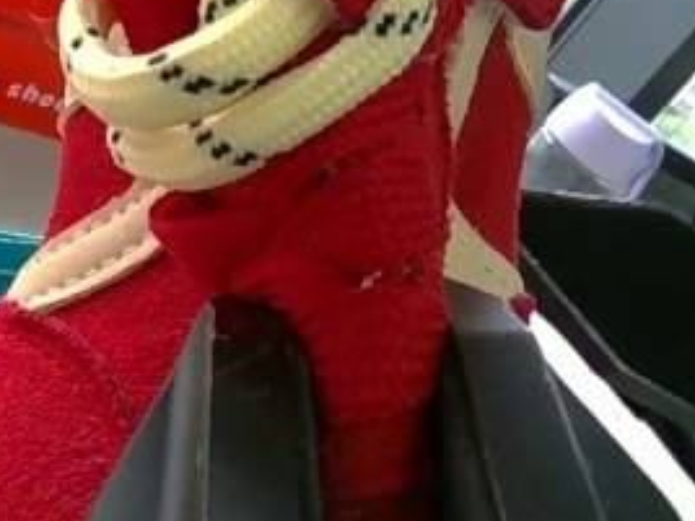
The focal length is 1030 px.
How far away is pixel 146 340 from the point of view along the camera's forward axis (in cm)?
9.4

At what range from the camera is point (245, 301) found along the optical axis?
7.8 cm

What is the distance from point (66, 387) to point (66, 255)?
0.58 inches

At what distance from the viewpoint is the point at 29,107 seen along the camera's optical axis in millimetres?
452

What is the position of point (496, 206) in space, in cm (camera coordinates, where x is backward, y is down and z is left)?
(-10.6, -0.6, -1.5)

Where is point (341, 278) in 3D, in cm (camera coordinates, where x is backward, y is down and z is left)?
(-7.6, 0.1, 0.1)

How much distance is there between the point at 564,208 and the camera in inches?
6.18

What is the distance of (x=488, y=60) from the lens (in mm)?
102

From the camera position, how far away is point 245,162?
7.6 centimetres

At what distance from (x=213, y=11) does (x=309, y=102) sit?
1.1 centimetres

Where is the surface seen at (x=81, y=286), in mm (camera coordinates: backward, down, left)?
(-102, 3, 27)

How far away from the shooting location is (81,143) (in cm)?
11.6

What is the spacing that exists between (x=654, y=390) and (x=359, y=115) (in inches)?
3.75

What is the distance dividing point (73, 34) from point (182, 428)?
4.7 cm

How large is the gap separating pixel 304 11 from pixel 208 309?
0.077ft

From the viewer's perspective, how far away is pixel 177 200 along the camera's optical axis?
0.08 metres

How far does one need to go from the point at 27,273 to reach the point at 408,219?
54 mm

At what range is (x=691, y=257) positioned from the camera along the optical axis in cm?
16.0
